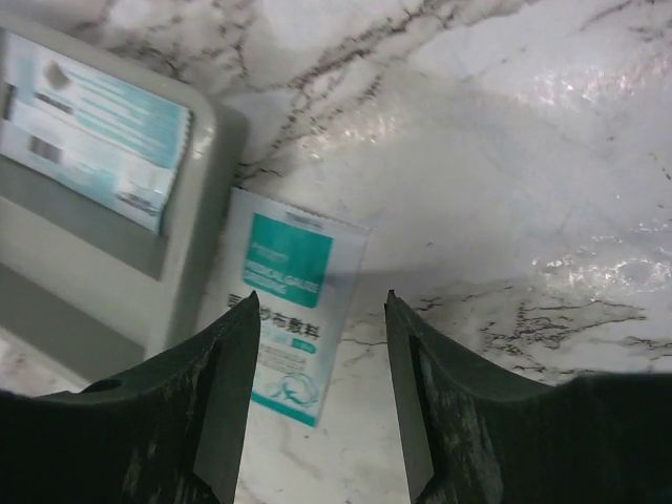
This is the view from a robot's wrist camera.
In this image, the teal gauze packet seen at (286,252) sits on the gripper's left.
